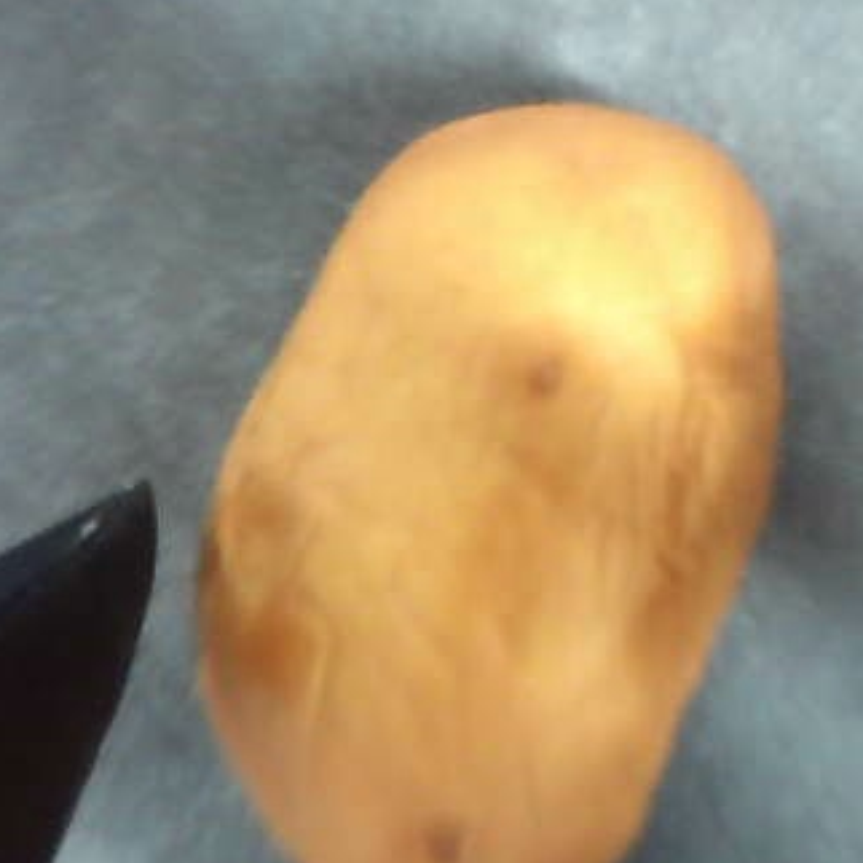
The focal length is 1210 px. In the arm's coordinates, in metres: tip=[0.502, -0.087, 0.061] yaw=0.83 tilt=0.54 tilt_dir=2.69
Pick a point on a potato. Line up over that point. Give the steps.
Potato: at (491, 497)
Where the gripper would land: (560, 518)
Offset right in the image ≈ -0.004 m
Offset up in the image ≈ 0.003 m
Image right, in the arm's axes = (cos(yaw), sin(yaw)) = (cos(0.83), sin(0.83)) = (0.675, 0.738)
Image up, in the arm's axes = (-sin(yaw), cos(yaw)) = (-0.738, 0.675)
Move = offset right × image right + offset up × image up = -0.004 × (0.675, 0.738) + 0.003 × (-0.738, 0.675) = (-0.005, -0.001) m
Goal = tip + move = (0.502, -0.087) + (-0.005, -0.001) = (0.497, -0.088) m
Distance to move = √((-0.005)² + (-0.001)²) = 0.005 m
Lined up to begin with (within 0.02 m)? 0.005 < 0.02, so yes
